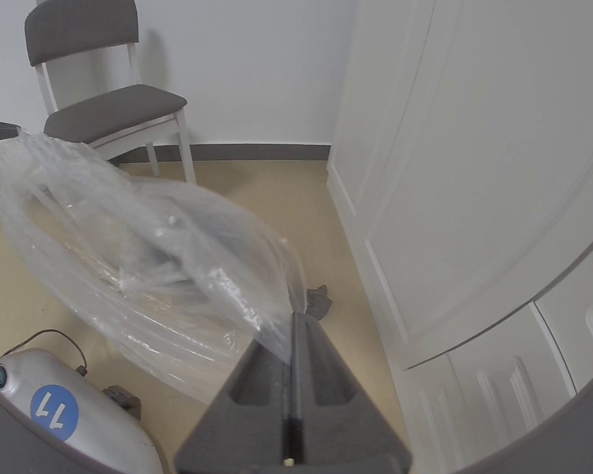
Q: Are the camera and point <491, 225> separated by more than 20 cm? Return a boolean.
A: true
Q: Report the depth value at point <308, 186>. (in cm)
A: 101
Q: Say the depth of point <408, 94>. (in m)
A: 0.38
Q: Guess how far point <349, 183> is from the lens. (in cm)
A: 74
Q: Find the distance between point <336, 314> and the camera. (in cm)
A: 65
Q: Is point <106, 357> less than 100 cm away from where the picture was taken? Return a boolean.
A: true
